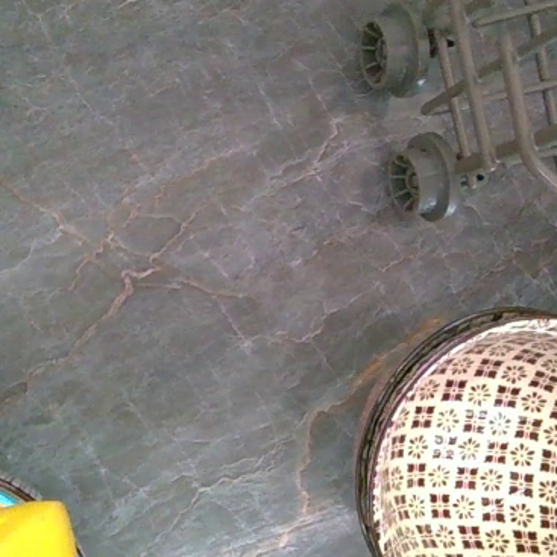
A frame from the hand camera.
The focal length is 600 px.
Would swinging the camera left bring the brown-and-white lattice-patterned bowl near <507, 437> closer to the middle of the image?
No

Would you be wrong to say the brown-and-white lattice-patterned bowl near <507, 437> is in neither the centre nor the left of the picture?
No

